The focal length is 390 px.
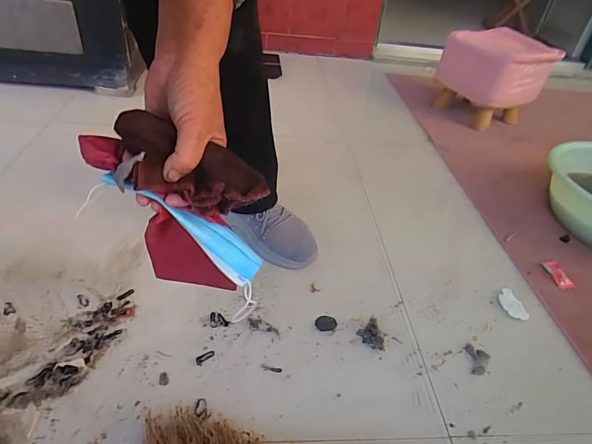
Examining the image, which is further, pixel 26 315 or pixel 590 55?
pixel 590 55

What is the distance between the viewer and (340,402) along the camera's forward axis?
524 mm

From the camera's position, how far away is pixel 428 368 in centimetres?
57.4

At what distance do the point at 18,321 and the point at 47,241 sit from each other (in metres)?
0.174

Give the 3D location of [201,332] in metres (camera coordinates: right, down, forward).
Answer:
(-0.142, 0.166, 0.588)

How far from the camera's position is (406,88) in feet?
4.732

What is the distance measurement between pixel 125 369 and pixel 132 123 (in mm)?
357

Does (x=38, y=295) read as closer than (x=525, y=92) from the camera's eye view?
Yes

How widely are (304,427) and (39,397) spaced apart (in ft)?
1.090

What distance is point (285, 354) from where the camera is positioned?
0.570 meters

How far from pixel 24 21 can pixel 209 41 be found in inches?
40.52

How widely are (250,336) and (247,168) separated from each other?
32.0cm

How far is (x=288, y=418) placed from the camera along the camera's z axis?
495 millimetres

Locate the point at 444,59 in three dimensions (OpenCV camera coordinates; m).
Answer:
(0.486, -0.534, 1.278)

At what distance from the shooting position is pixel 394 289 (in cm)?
69.5

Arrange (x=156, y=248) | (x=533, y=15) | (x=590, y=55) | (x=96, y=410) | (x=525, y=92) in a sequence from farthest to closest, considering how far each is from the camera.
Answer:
(x=533, y=15)
(x=590, y=55)
(x=525, y=92)
(x=96, y=410)
(x=156, y=248)

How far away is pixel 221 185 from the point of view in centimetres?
35.1

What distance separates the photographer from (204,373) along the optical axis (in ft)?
1.759

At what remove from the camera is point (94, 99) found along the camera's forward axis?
1.148m

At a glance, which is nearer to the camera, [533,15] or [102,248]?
[102,248]

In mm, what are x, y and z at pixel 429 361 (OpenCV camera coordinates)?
(199, 209, 581)

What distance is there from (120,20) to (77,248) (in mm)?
697

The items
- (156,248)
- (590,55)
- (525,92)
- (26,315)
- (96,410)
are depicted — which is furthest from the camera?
(590,55)
